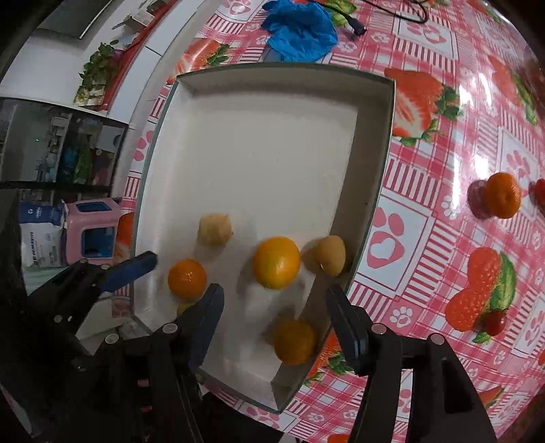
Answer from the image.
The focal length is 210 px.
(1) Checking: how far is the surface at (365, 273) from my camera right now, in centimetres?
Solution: 14.4 cm
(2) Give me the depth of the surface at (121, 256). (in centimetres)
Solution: 21.7 cm
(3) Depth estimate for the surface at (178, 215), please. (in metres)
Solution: 0.201 m
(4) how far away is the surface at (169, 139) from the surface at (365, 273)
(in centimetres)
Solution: 22.6 cm
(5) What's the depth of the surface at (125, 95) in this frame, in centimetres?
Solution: 82.7 cm
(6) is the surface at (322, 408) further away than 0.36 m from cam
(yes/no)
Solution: No
